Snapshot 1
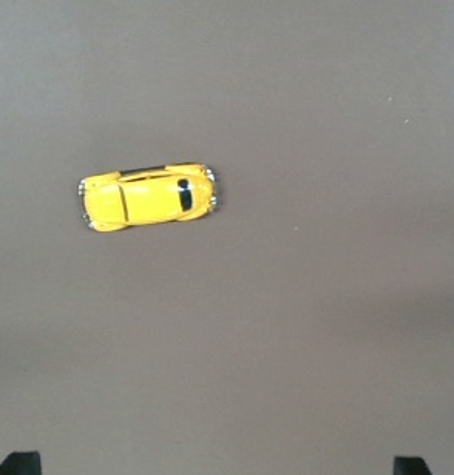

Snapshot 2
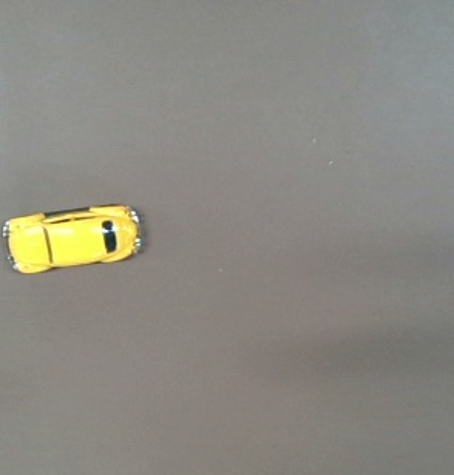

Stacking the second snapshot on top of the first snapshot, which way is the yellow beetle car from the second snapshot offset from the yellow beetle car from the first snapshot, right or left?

left

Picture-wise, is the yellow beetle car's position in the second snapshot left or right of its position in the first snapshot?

left

